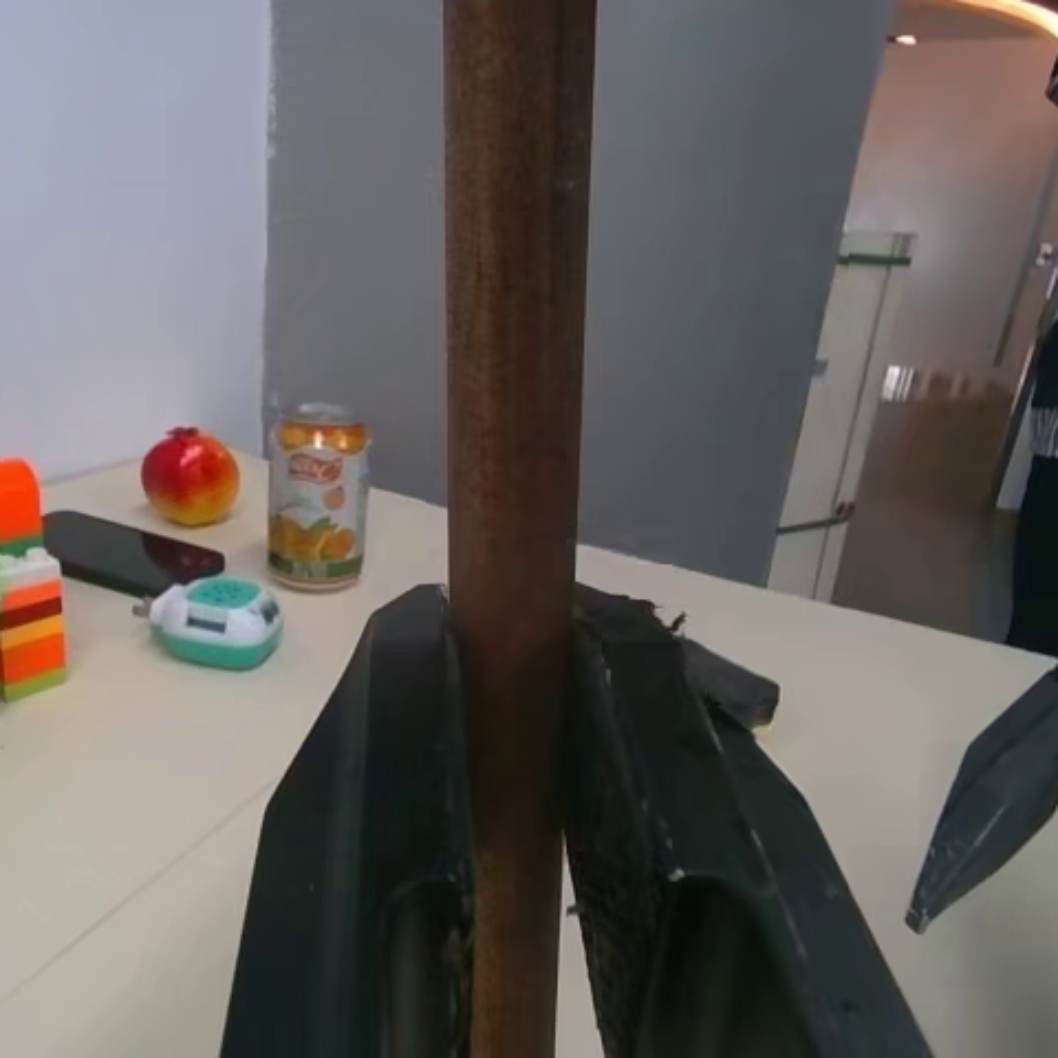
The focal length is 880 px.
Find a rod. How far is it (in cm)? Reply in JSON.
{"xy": [521, 56], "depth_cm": 6.9}
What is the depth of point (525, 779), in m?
0.085
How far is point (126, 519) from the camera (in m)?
0.637
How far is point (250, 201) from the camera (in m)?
0.814
